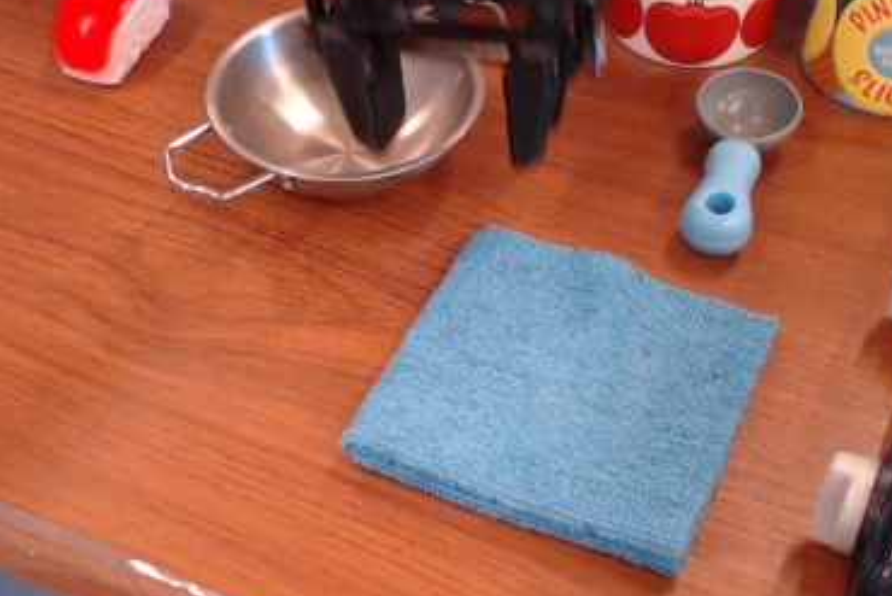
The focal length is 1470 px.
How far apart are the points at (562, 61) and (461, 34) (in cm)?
3.4
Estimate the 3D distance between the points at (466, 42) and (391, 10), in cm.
2.9
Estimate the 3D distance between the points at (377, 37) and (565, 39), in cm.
6.4
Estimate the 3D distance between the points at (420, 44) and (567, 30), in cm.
4.9
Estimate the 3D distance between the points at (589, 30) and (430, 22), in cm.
5.2
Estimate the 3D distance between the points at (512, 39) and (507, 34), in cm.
0.2
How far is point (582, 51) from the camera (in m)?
0.460
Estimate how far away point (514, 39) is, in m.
0.466
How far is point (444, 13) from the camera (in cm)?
47.9
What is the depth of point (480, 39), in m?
0.471
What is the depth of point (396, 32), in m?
0.481
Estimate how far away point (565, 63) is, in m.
0.465
